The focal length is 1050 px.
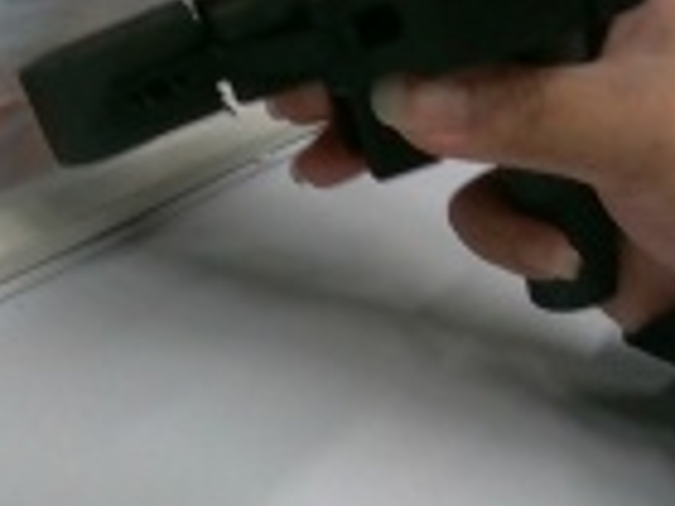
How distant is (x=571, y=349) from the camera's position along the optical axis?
0.349m

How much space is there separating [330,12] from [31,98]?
0.076 m

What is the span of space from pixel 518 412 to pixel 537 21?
0.370ft

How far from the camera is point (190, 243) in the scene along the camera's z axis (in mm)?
321

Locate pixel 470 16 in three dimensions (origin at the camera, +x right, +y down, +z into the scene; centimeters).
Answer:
(2.9, -5.3, 25.1)

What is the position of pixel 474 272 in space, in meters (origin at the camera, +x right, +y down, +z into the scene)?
(0.046, 0.007, 0.370)

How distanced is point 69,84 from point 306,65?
0.057m

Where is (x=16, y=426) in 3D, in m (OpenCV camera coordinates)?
(-0.075, 0.040, 0.235)

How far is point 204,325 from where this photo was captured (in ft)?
0.950

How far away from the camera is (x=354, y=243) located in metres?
0.355

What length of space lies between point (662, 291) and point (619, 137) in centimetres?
5.8

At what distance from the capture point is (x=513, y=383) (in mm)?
319

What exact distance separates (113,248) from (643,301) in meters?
0.153

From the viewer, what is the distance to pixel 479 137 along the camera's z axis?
26.7 centimetres

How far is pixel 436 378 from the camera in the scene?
306mm

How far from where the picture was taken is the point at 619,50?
0.271 m

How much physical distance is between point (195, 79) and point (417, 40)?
0.054 m

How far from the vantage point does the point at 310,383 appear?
284mm
